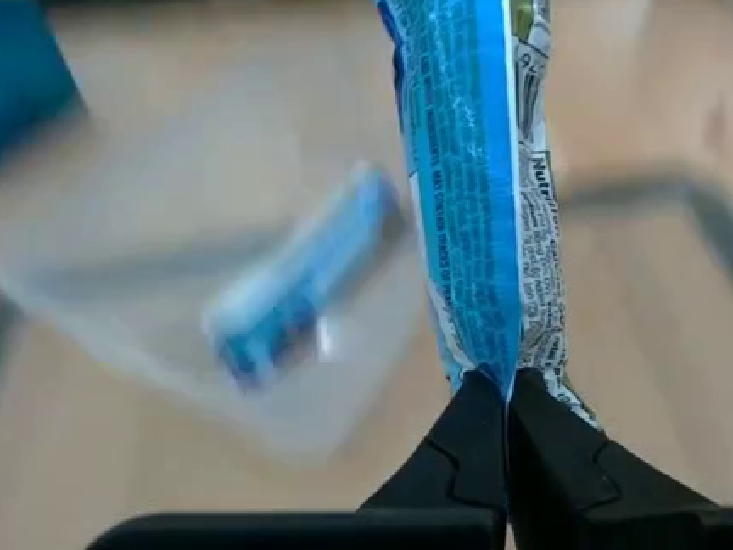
The point at x=671, y=296 is at a depth of 25.6 cm.
The point at x=671, y=296 lies at a distance from the point at x=382, y=33 of about 31.9 cm.
Given the point at x=5, y=160 and the point at x=156, y=39, the farther one from the lens is the point at x=156, y=39.
